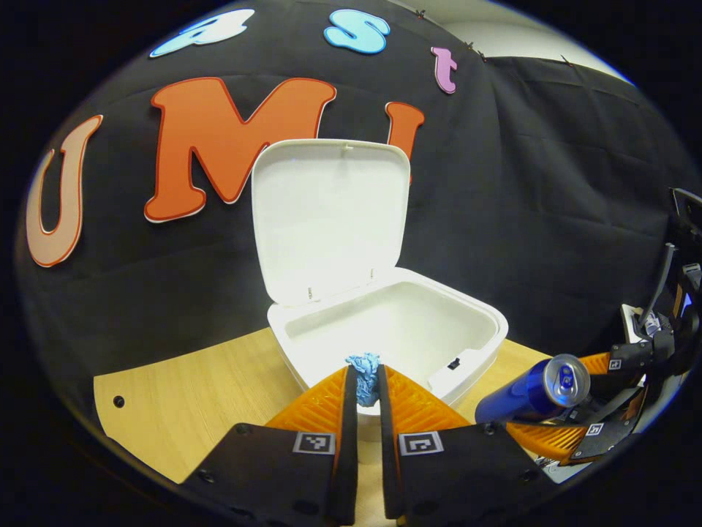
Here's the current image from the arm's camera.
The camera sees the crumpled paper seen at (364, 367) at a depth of 5.4 inches.
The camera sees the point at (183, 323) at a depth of 16.1 inches.
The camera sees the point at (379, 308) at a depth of 12.5 inches.
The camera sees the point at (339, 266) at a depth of 10.6 inches.
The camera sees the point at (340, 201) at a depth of 9.2 inches.
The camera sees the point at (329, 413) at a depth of 3.3 inches.
